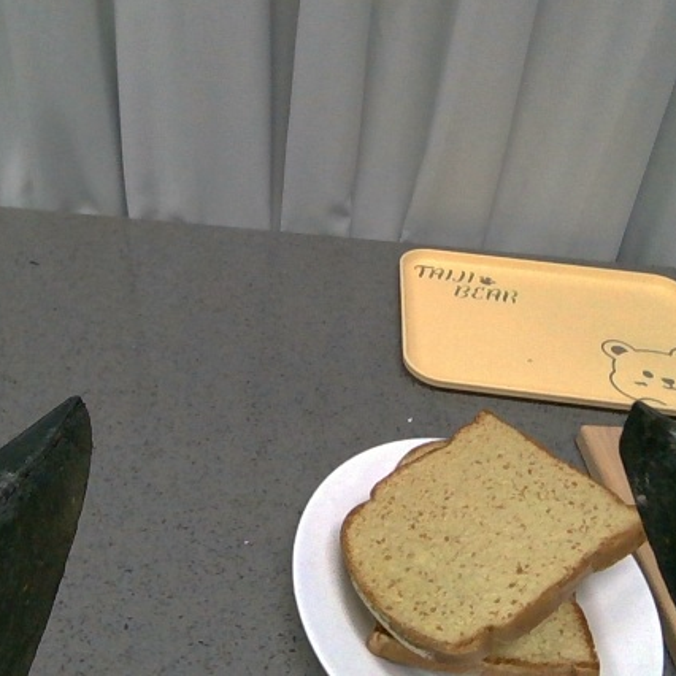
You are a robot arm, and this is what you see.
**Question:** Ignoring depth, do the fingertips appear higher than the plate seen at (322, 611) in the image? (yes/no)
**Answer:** Yes

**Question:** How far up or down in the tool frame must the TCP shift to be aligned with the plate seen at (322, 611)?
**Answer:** 0.240 meters down

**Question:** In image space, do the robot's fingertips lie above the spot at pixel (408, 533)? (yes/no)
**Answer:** Yes

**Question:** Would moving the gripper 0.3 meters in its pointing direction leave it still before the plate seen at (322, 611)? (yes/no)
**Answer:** No

